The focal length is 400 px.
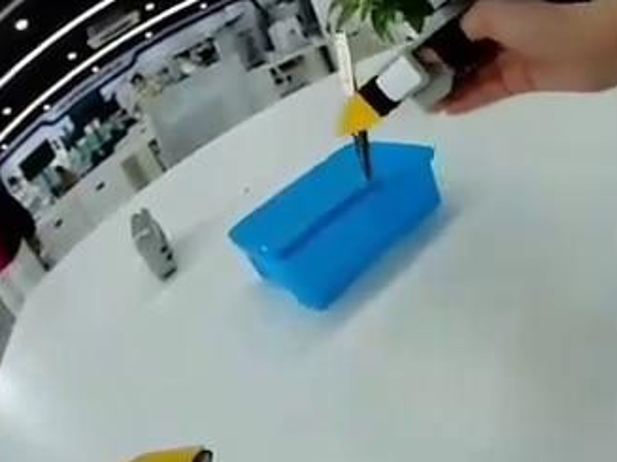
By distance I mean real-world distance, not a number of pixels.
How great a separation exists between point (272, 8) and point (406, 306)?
18.309 feet

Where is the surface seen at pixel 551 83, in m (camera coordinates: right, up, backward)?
(0.140, 0.094, -0.196)

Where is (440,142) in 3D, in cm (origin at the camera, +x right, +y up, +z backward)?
(15.6, 11.0, -45.6)

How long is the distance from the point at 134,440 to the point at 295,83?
3982 millimetres

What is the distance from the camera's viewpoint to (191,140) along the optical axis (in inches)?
66.61

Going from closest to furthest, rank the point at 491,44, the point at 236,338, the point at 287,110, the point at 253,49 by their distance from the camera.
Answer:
1. the point at 491,44
2. the point at 236,338
3. the point at 287,110
4. the point at 253,49

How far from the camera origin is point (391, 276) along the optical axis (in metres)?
0.300

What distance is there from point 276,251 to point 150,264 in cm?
19.8

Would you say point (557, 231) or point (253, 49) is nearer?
point (557, 231)

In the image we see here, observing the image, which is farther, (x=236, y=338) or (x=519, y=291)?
(x=236, y=338)

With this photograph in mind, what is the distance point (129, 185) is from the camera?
2.517 metres

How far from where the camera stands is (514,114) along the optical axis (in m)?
0.446

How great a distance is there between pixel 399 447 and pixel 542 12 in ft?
0.822

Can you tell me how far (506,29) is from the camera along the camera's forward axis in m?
0.179

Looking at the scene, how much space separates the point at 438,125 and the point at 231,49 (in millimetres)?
3187

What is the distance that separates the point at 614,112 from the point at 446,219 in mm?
273

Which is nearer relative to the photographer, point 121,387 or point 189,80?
point 121,387

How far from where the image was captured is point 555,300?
8.15 inches

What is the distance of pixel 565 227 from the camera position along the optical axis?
0.827ft

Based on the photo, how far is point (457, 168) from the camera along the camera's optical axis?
386mm

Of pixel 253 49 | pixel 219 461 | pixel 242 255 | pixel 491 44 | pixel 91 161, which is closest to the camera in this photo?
pixel 491 44

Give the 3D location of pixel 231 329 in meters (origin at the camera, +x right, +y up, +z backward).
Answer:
(-0.071, -0.084, -0.343)

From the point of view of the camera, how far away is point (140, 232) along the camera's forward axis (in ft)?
1.566
